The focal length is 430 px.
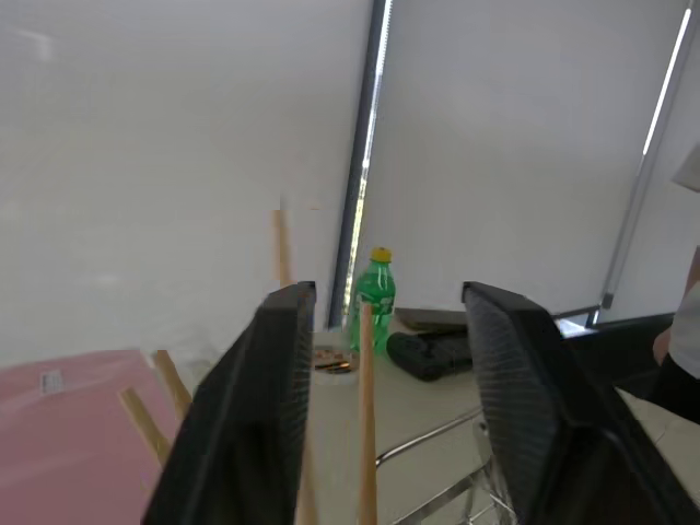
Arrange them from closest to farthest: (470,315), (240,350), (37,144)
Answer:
(240,350) → (470,315) → (37,144)

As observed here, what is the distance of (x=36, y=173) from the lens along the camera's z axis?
57.0cm

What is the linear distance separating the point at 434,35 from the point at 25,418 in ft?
3.03

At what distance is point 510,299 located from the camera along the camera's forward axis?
0.09 m

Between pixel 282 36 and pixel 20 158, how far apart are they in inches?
17.24

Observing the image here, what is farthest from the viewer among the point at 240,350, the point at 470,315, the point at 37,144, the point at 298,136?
the point at 298,136

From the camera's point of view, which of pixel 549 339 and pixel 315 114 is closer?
pixel 549 339

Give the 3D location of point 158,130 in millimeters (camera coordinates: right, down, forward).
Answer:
(-286, -201, 647)

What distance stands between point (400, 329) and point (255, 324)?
0.69m

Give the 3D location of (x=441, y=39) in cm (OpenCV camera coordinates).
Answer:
(19.4, -47.2, 90.1)

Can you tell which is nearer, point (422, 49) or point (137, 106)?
point (137, 106)

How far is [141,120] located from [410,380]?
539mm

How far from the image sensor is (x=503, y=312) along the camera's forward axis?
8.0 cm

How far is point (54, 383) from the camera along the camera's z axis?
17.07 inches

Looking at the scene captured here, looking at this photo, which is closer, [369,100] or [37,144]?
[37,144]

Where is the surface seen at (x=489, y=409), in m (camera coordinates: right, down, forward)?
(0.027, 0.028, 0.084)

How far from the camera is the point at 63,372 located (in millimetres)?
453

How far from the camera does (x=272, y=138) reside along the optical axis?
2.527 feet

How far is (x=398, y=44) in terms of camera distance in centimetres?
85.1

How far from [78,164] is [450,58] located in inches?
29.29

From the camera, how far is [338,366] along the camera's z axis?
1.924 ft

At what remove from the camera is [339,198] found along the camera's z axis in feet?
2.96

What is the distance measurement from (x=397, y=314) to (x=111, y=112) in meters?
0.55
